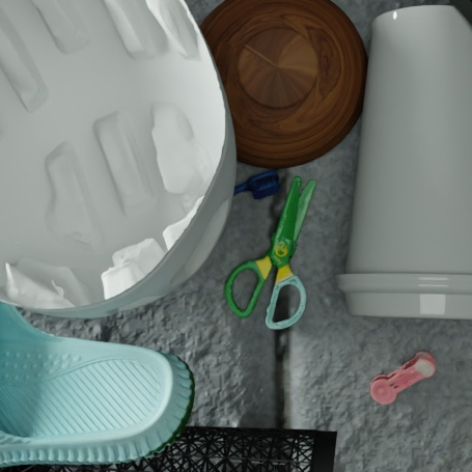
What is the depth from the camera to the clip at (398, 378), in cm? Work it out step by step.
Edge pixels: (371, 397), (435, 360)
Real size parallel to the image plane ≈ 5.8 cm
Apparent size = √((435 − 371)² + (397 − 360)²) = 74 px
Focal length ≈ 950 px
Distance from the camera = focal length × real size ÷ apparent size = 950 × 5.8 ÷ 74 = 74.5 cm
